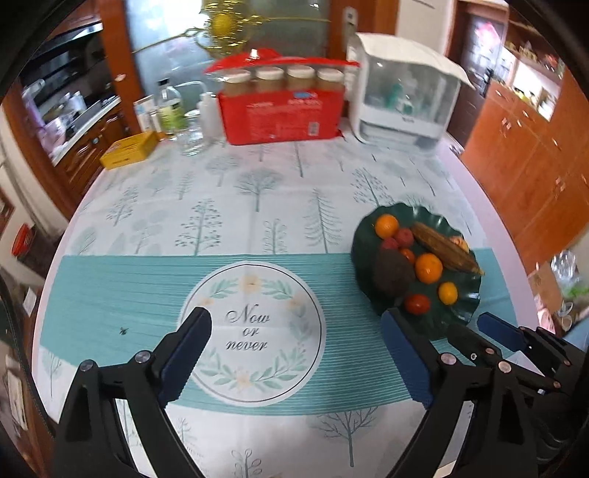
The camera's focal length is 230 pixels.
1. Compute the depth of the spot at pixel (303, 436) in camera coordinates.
20.3 cm
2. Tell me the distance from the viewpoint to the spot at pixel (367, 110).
43.6 cm
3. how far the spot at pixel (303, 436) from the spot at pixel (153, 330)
25.0 cm
